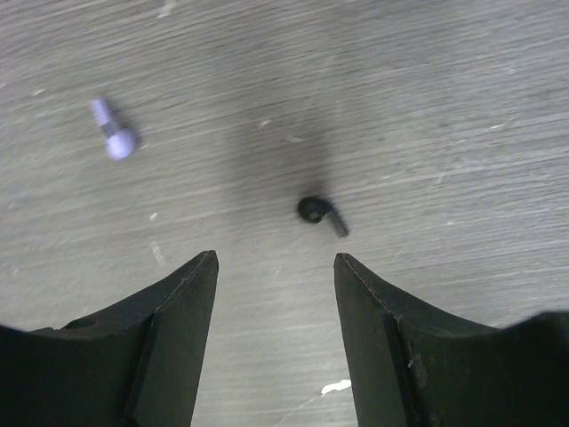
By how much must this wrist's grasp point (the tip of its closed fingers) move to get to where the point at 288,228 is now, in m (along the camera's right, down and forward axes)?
(0.007, -0.012, 0.051)

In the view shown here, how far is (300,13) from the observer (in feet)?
0.53

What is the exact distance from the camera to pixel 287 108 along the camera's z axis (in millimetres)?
177

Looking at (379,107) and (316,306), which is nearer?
(379,107)

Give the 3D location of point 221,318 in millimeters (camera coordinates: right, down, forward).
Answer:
(-38, 66, 227)

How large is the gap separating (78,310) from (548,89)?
0.991 feet

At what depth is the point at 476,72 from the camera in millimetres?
162

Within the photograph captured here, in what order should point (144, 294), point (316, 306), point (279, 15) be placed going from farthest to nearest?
point (316, 306)
point (279, 15)
point (144, 294)

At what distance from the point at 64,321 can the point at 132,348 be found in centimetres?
22.2

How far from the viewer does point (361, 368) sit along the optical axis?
10.1 cm

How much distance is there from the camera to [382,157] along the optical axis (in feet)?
0.59

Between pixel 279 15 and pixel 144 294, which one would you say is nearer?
pixel 144 294

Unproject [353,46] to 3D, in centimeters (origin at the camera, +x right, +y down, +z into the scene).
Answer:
(3.5, -8.1, 16.4)

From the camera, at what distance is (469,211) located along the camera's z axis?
18.5 centimetres

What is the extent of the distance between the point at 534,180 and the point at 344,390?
0.17m

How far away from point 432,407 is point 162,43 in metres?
0.18

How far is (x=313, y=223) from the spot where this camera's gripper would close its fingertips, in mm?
54

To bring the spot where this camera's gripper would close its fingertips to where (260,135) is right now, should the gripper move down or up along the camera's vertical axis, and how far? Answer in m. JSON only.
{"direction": "up", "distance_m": 0.061}

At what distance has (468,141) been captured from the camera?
0.17 m

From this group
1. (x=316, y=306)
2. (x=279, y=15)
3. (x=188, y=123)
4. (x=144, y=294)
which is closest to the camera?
(x=144, y=294)

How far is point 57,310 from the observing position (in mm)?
241

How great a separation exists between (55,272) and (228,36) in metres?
0.19

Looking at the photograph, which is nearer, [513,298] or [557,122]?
[557,122]

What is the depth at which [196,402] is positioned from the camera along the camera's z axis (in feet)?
0.84

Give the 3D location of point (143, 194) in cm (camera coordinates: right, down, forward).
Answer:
(-7.9, -1.3, 20.2)

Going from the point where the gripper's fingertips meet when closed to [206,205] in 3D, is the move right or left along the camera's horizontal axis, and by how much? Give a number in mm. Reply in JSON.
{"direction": "left", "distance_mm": 40}

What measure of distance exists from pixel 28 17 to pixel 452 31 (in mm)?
207
